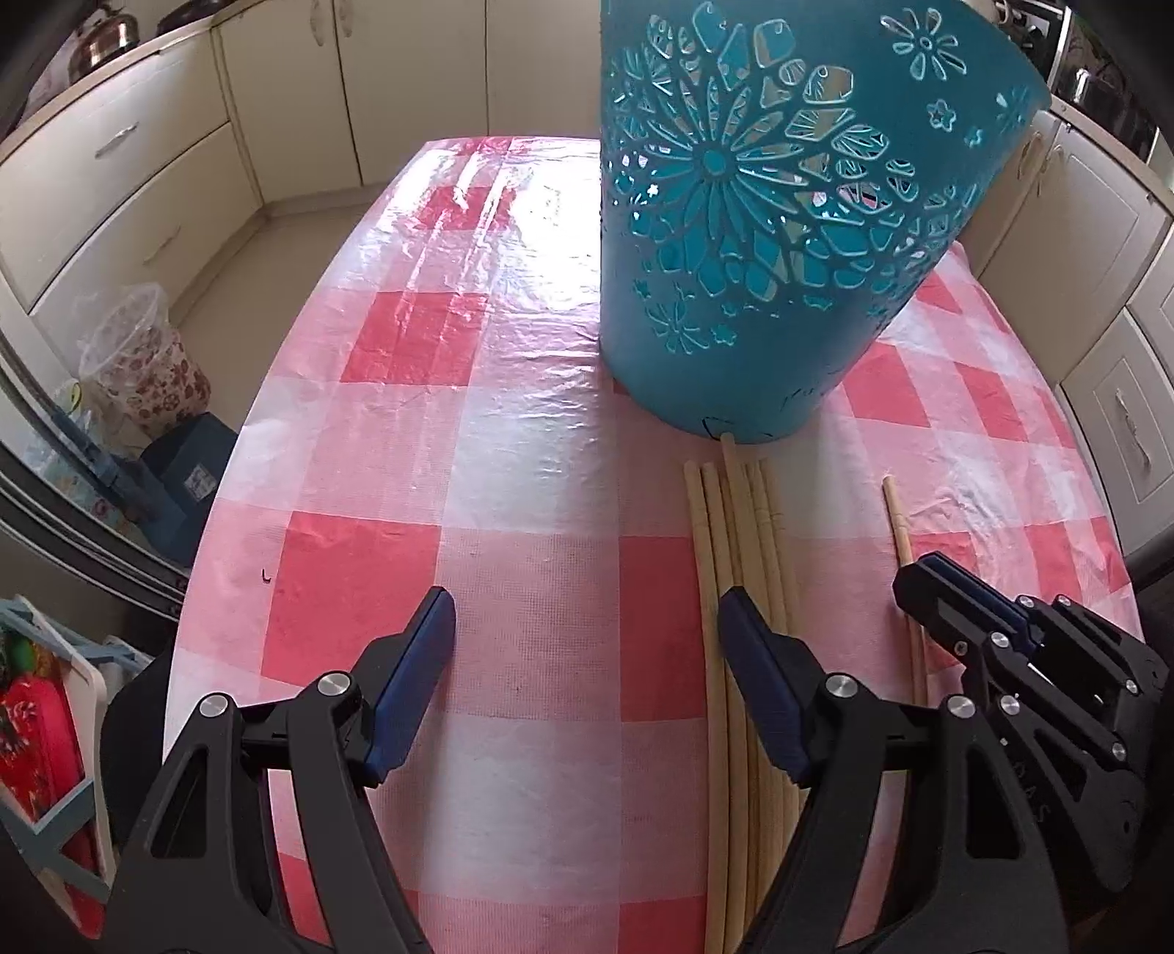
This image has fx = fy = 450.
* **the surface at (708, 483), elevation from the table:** 0 mm
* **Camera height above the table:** 130 mm
